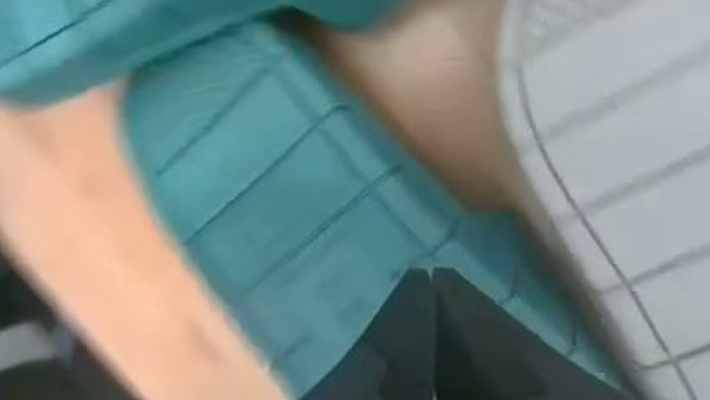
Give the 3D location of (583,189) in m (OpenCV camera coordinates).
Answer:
(0.066, -0.003, 0.156)

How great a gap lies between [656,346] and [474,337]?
10.9cm

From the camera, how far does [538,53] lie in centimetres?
15.5

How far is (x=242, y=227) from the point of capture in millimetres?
192

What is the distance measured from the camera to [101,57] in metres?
0.188

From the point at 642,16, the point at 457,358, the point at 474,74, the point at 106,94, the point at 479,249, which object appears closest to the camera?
the point at 457,358

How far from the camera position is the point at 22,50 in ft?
0.618

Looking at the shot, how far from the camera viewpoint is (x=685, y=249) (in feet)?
0.491

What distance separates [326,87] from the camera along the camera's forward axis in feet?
0.597

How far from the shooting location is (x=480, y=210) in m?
0.222

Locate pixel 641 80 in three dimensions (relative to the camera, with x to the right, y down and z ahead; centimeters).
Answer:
(7.9, -3.3, 14.7)

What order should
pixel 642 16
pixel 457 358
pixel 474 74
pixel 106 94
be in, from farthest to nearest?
pixel 106 94
pixel 474 74
pixel 642 16
pixel 457 358

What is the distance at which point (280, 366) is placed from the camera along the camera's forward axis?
19.7 cm

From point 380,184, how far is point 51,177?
187 mm

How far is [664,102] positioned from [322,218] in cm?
10.7

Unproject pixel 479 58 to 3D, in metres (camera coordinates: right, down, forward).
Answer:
(0.048, -0.055, 0.211)

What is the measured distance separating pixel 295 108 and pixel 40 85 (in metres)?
0.093

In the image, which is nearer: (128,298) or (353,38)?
(353,38)

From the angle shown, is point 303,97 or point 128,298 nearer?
point 303,97

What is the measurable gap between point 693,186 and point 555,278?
0.176 ft

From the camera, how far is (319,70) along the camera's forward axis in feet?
0.610

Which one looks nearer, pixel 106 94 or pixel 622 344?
pixel 622 344

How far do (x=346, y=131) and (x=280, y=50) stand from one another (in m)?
0.036
